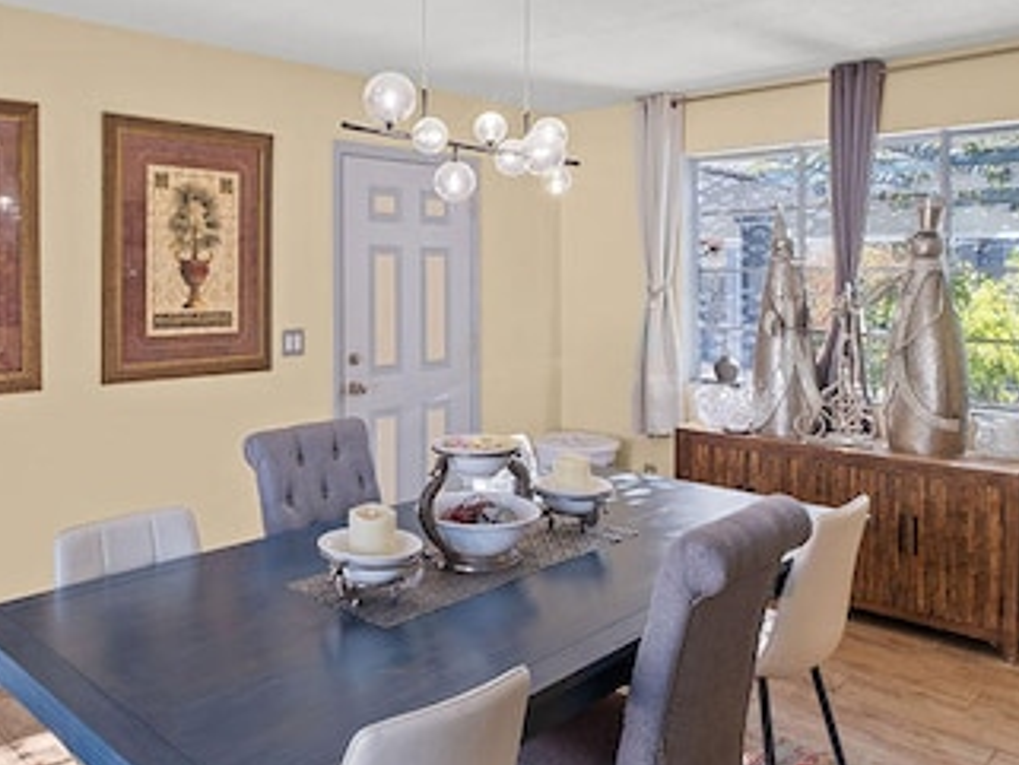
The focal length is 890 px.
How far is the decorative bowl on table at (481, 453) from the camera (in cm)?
254.7
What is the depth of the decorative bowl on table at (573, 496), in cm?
260.0
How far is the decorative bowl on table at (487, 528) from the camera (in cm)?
218.0
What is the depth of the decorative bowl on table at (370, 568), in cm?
199.3
